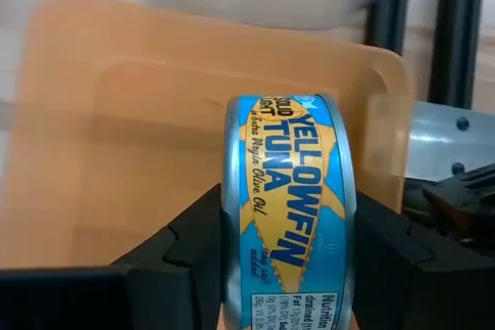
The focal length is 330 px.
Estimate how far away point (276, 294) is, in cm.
8.4
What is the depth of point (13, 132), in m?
0.21
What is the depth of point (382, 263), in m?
0.07
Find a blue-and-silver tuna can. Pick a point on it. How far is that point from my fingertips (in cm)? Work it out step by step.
Where the fingertips would meet: at (286, 199), depth ~ 10.9 cm
Blue-and-silver tuna can: at (289, 187), depth ~ 8.4 cm
Forward = object depth - fingertip depth = 8.4 - 10.9 = -2.5 cm
Right of the fingertips ~ -0.2 cm
Down from the fingertips ~ -0.7 cm
Total distance = sqrt(forward**2 + right**2 + down**2) = sqrt((-2.5)**2 + (-0.2)**2 + (-0.7)**2) = 2.6 cm
